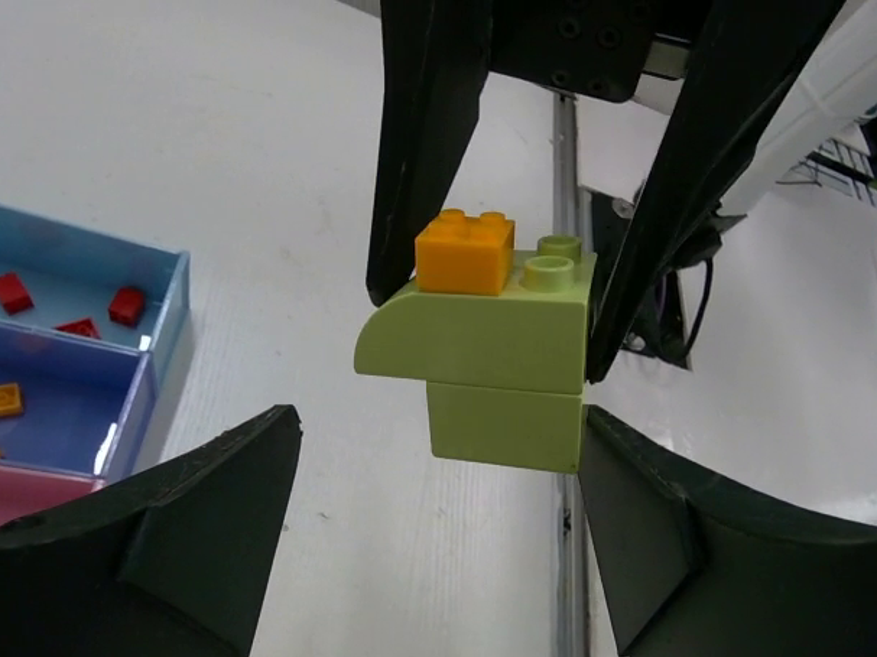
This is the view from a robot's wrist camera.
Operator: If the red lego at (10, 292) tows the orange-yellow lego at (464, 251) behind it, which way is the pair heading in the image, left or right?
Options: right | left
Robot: left
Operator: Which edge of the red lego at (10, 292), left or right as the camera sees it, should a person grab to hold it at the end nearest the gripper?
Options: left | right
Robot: right
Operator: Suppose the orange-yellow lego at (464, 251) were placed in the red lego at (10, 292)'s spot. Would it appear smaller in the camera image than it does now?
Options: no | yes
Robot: yes
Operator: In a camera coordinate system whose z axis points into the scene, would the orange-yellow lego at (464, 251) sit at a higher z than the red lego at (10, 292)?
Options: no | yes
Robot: no
